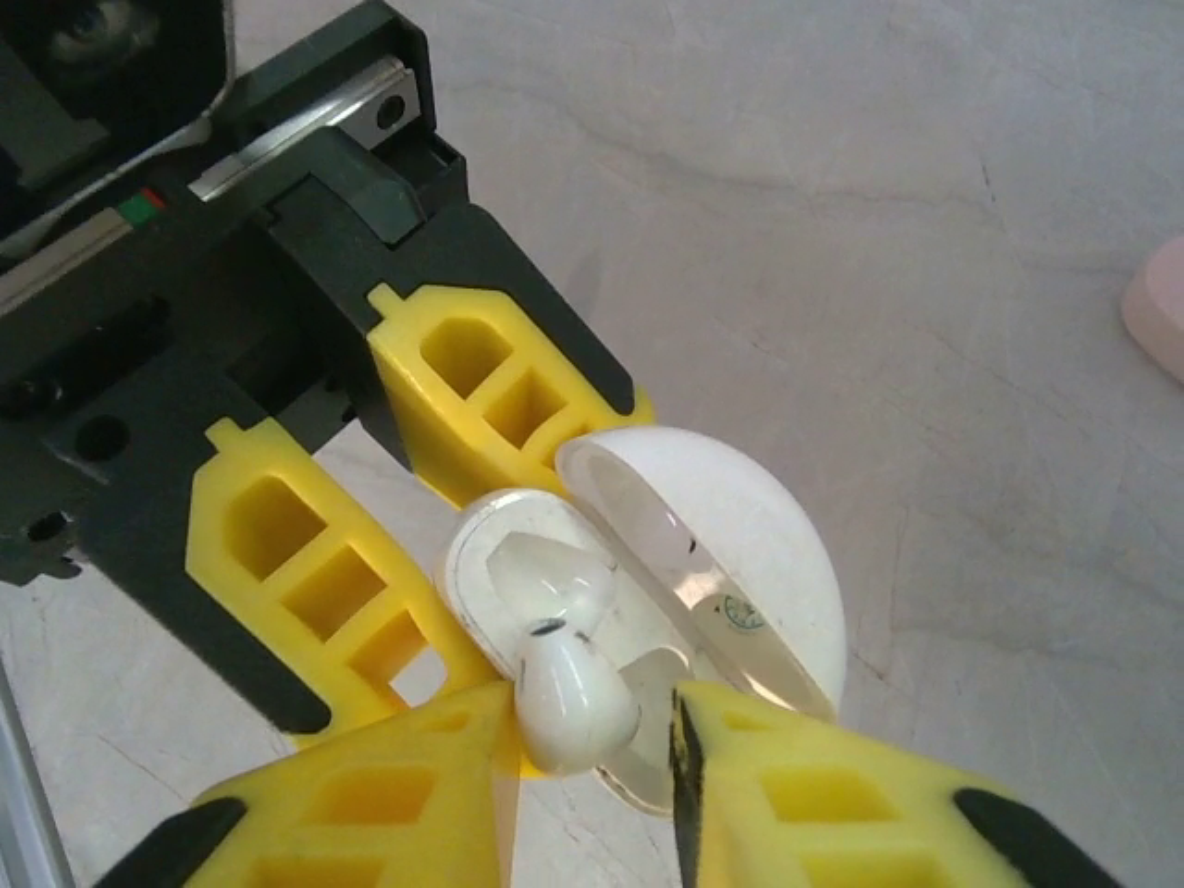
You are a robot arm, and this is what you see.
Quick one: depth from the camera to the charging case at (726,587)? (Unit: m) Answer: About 0.086m.
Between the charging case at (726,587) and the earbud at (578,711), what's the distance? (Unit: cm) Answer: Around 2.2cm.
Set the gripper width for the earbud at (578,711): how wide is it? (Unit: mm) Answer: Looks like 12mm.
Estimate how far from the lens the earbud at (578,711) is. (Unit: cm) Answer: About 8.2cm from the camera.
